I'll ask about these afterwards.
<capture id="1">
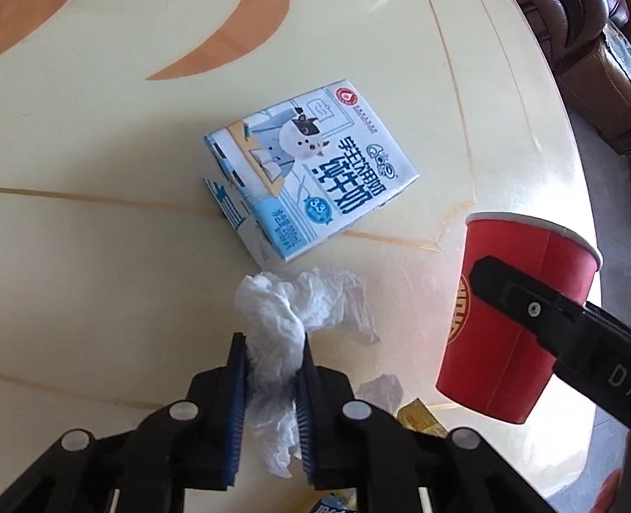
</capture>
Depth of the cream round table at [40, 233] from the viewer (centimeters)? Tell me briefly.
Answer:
About 14.2 cm.
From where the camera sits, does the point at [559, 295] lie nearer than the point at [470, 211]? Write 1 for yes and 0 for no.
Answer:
1
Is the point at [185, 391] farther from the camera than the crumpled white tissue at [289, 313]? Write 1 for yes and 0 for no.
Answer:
1
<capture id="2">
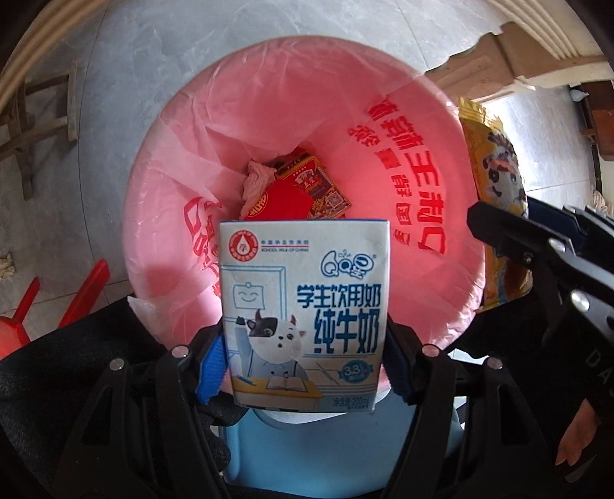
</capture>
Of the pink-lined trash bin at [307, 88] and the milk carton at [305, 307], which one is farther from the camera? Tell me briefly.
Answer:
The pink-lined trash bin is the farther one.
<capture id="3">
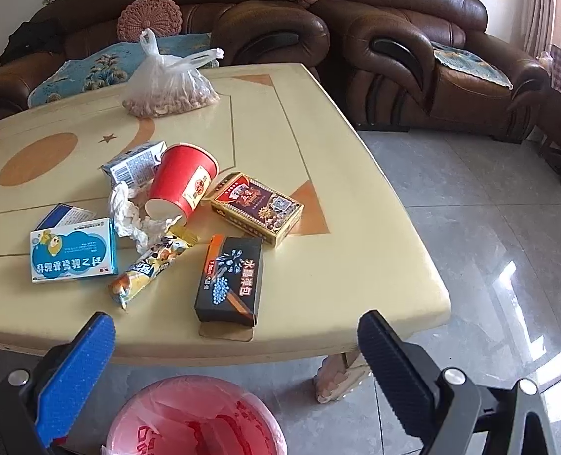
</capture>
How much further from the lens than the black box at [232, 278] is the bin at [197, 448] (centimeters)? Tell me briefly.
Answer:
The bin at [197, 448] is farther by 24.2 cm.
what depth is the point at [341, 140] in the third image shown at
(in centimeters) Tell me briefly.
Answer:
48.6 cm from the camera.
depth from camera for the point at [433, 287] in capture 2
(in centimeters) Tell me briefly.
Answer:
Estimated at 18.9 cm.
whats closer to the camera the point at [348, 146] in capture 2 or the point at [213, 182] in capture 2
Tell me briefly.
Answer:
The closer one is the point at [213, 182] in capture 2.
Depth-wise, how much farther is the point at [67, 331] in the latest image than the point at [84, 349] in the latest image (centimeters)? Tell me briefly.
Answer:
About 15.9 cm further away.
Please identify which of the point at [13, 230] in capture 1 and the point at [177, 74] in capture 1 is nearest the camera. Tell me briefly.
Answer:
The point at [13, 230] in capture 1 is in front.
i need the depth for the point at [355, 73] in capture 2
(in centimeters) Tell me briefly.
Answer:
Close to 12.6 cm.
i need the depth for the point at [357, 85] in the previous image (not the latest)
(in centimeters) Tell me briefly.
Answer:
Depth: 13.7 cm.
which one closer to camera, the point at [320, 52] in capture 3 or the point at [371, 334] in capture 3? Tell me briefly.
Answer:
The closer one is the point at [371, 334] in capture 3.
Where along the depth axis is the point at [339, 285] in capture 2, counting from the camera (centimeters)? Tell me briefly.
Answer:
Maybe 8.1 cm.
